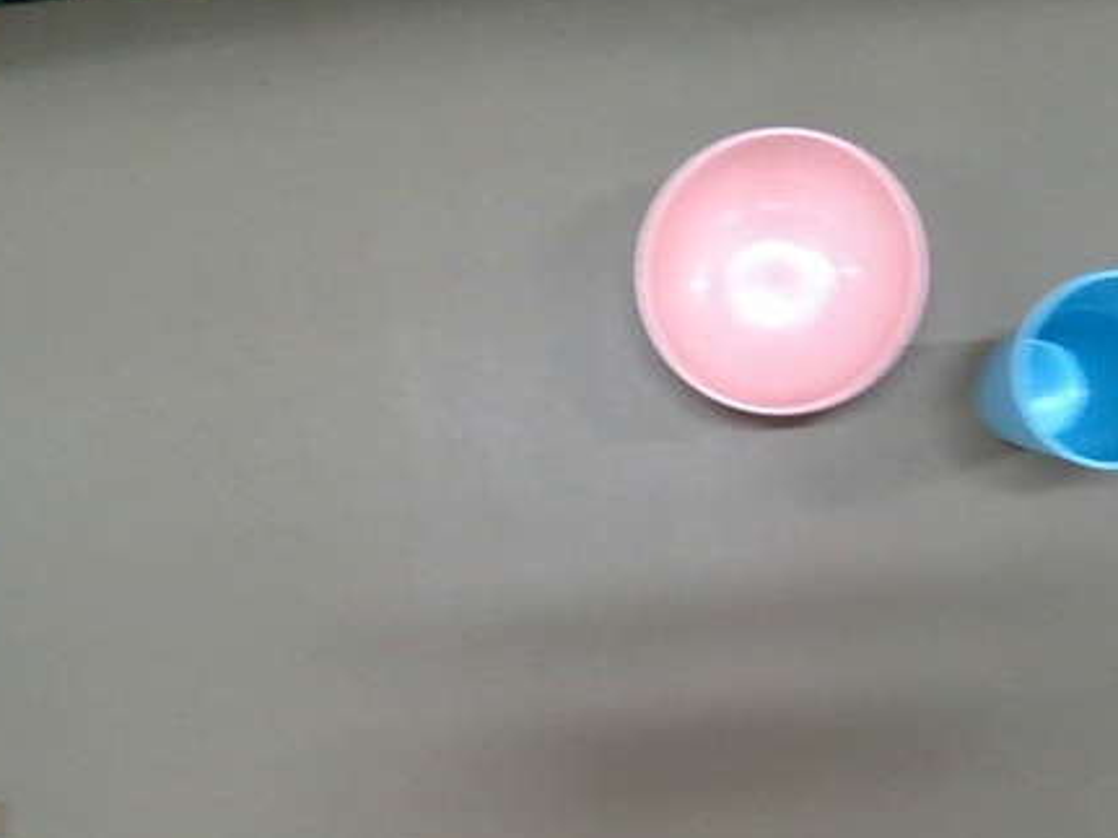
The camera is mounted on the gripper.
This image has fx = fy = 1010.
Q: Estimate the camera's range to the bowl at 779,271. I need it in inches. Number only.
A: 20.5
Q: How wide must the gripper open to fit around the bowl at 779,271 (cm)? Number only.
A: 13.9
